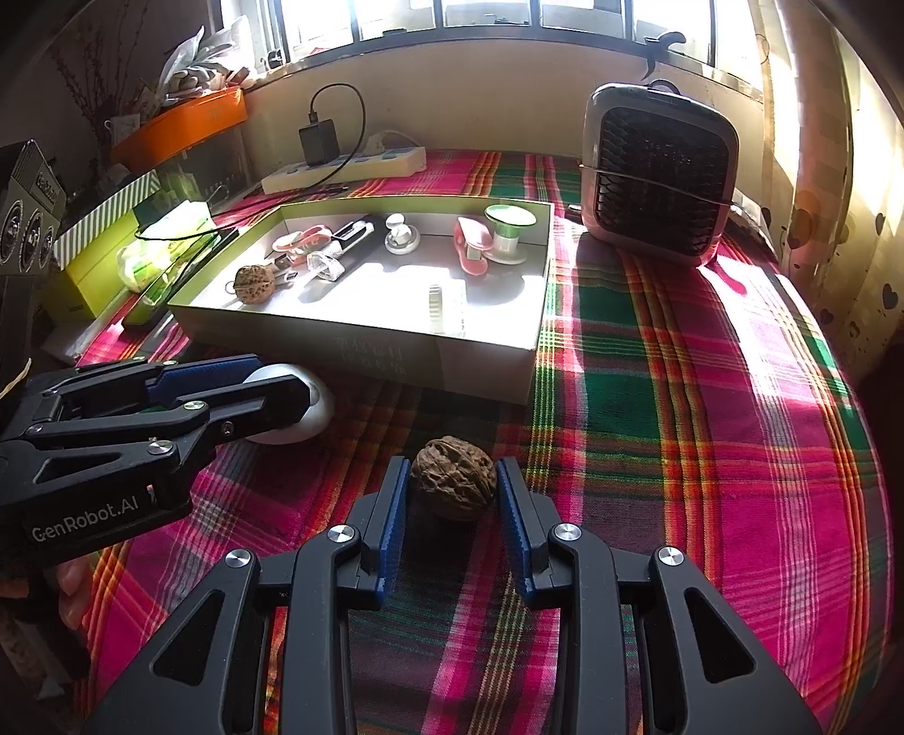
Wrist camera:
| breadth of the brown wrinkled walnut @ (453, 475) | 2.8 cm |
| depth of the pink holder @ (472, 236) | 20.6 cm |
| dist the brown wrinkled walnut @ (453, 475) to the small heater @ (660, 154) | 23.5 cm |
| the small heater @ (660, 154) depth | 16.4 cm |
| the brown wrinkled walnut @ (453, 475) range from camera | 10.5 cm |
